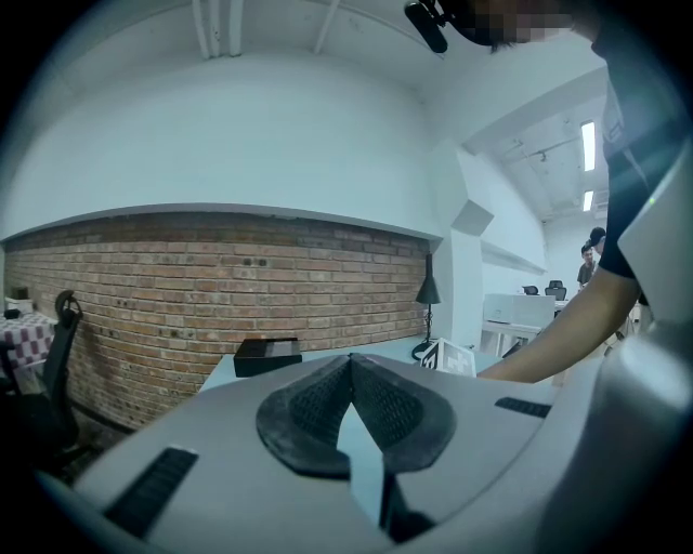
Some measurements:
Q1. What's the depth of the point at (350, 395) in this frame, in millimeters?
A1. Approximately 96 mm.

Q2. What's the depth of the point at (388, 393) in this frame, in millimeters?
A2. Approximately 66 mm.

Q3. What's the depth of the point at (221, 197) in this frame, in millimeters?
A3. Approximately 532 mm.

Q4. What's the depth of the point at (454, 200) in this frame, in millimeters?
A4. Approximately 886 mm.

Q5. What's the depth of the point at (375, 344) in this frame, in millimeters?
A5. Approximately 890 mm.

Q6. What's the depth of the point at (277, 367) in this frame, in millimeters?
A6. Approximately 524 mm.

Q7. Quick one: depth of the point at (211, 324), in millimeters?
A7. Approximately 608 mm.

